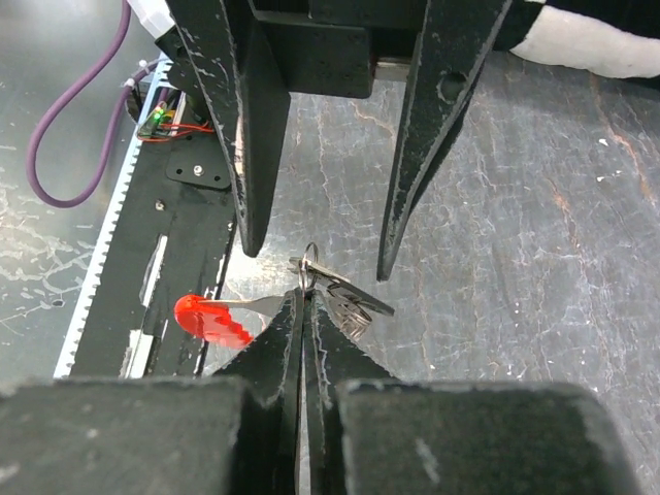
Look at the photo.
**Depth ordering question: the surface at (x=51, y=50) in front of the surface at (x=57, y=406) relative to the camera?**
no

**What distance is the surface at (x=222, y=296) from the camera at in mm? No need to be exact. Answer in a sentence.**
The surface at (x=222, y=296) lies at roughly 427 millimetres from the camera.

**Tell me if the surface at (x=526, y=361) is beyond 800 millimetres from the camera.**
no

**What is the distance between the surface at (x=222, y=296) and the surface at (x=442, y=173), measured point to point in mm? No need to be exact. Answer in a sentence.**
From the surface at (x=222, y=296) to the surface at (x=442, y=173) it is 264 millimetres.

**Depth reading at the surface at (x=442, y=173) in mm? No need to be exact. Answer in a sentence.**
Measured from the camera, the surface at (x=442, y=173) is 484 millimetres away.

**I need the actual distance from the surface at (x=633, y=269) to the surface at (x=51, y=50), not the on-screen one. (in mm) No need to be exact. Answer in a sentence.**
The segment joining the surface at (x=633, y=269) and the surface at (x=51, y=50) has a length of 675 millimetres.

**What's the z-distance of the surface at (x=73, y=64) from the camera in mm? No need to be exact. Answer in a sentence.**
In this image, the depth of the surface at (x=73, y=64) is roughly 483 millimetres.

